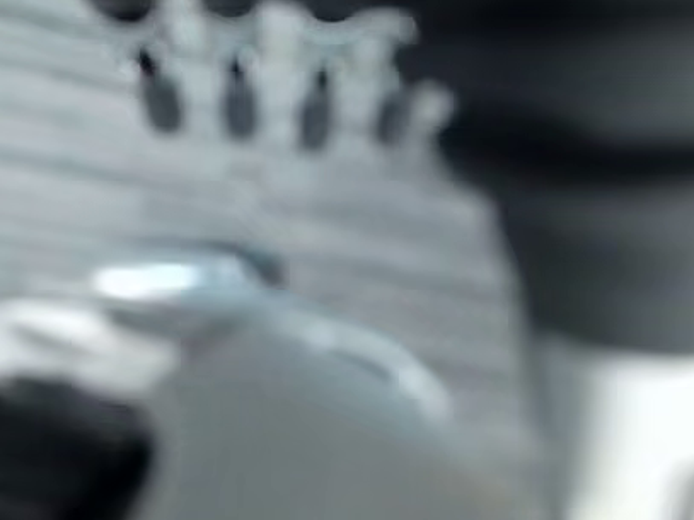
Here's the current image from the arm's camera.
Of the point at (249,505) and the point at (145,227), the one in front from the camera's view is the point at (249,505).
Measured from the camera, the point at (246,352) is 174 mm away.
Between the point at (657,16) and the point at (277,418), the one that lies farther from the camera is the point at (277,418).
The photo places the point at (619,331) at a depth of 120 mm.
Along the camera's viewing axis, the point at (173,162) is 568 mm out.
